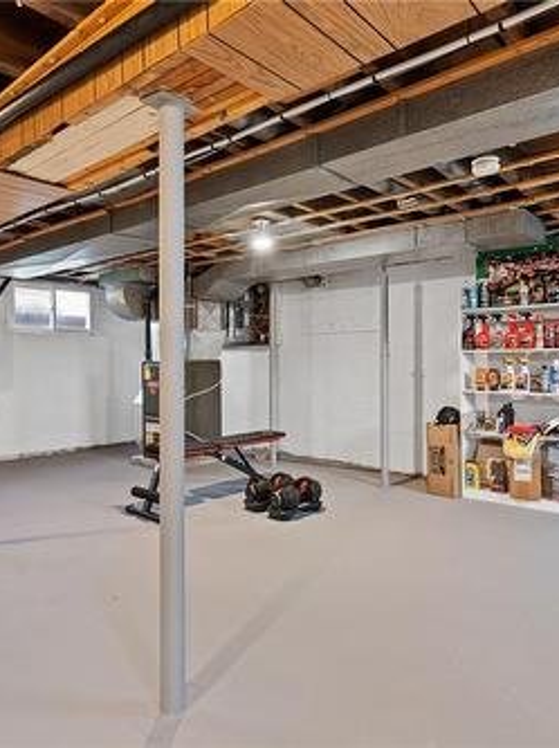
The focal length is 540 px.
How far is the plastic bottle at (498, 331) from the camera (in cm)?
501.6
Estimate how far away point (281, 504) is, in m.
4.309
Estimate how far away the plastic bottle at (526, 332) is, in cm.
482.8
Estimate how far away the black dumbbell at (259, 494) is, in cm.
457.4
